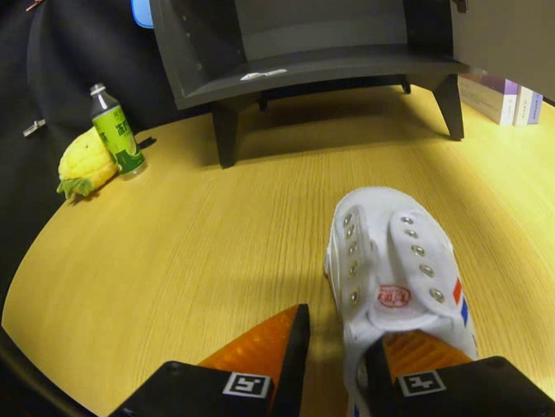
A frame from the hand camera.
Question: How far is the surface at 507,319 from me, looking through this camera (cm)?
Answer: 11.5

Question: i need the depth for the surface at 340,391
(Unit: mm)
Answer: 121

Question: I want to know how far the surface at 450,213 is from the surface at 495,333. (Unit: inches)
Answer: 5.2

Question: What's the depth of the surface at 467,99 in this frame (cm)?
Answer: 38.0

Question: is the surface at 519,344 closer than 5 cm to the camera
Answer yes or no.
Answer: no

